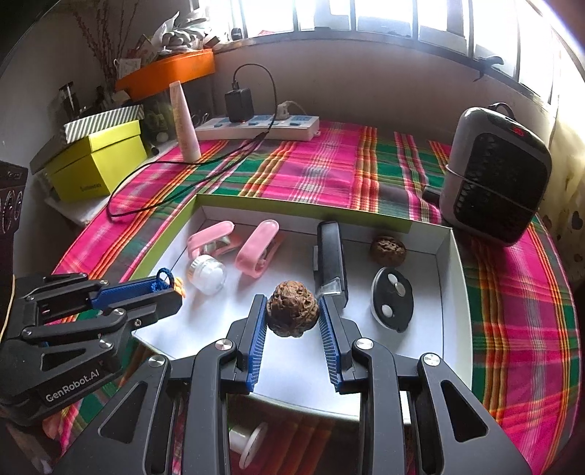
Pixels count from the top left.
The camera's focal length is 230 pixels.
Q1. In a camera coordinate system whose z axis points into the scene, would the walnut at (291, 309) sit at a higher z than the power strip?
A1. no

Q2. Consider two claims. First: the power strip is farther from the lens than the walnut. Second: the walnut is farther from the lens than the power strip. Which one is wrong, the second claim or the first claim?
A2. the second claim

